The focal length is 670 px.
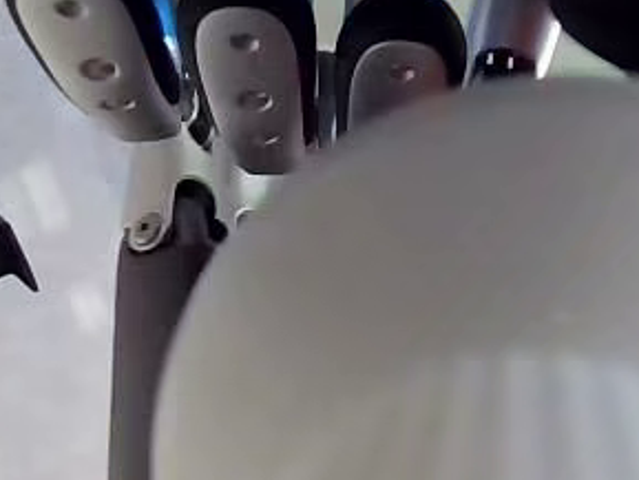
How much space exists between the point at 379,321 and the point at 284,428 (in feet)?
0.05

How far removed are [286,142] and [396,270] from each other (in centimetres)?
5.0

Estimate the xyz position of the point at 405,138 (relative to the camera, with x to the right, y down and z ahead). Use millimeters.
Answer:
(9, -11, 69)

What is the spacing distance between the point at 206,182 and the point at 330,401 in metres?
0.07

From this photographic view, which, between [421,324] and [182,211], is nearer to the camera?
[421,324]

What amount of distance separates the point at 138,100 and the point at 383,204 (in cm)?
6.9

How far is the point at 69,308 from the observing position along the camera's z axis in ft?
1.66

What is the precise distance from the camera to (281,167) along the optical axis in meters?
0.11

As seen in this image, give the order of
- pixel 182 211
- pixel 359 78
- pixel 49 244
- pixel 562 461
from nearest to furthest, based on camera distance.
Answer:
pixel 562 461
pixel 359 78
pixel 182 211
pixel 49 244

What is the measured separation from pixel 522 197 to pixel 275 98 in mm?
53

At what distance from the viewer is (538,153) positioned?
0.201ft

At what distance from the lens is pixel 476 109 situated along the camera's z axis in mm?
67

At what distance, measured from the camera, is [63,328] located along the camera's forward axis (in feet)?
1.67

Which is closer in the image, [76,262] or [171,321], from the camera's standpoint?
[171,321]

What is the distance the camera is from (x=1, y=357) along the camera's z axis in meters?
0.49

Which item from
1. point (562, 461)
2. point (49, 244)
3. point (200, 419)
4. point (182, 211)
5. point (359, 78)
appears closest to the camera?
point (562, 461)

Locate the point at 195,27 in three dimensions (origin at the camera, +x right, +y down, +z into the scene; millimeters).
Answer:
(-18, -31, 99)

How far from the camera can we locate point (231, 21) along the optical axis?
9.4 centimetres

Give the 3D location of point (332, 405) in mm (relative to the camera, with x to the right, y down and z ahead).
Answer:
(2, 16, 66)

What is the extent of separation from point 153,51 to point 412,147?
5.8 centimetres

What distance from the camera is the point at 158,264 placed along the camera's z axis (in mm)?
123

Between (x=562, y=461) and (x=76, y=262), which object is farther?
(x=76, y=262)

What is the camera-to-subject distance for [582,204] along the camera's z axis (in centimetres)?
6.0
